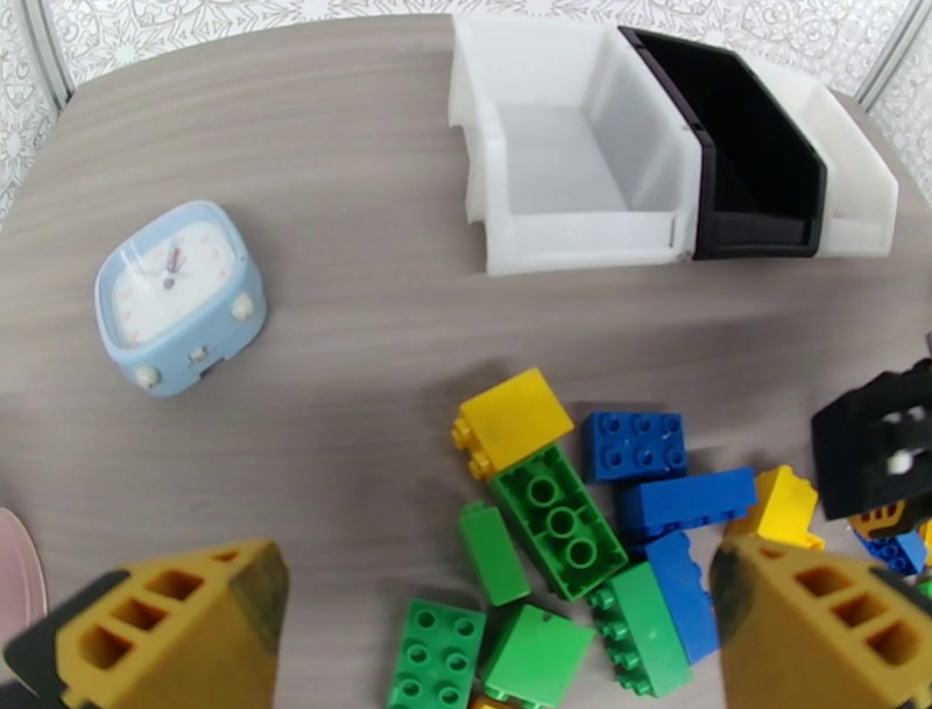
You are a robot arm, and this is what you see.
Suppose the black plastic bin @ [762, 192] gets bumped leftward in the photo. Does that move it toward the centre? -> yes
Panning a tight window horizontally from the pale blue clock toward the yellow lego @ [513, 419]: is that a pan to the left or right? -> right
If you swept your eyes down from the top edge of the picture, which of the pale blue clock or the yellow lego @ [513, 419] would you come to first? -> the pale blue clock
